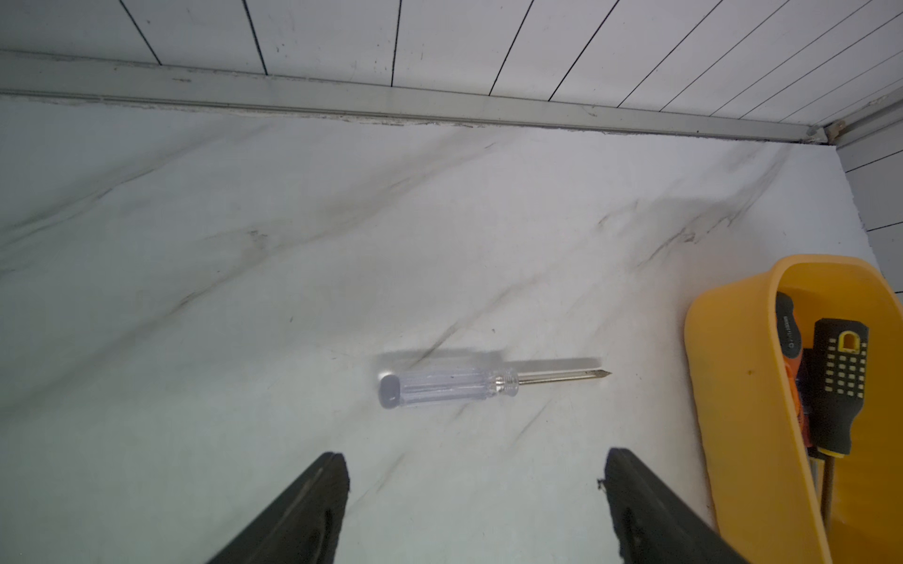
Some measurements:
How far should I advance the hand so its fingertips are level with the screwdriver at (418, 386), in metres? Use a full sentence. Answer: To be level with the screwdriver at (418, 386), the gripper must still advance 0.065 m.
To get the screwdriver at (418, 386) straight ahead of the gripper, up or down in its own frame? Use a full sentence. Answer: For pointing at the screwdriver at (418, 386), the required vertical shift in the gripper's own frame is down.
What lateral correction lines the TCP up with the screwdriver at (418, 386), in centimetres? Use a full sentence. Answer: Compared with the fingertips, the screwdriver at (418, 386) sits off to the side by 2.4 cm to the left.
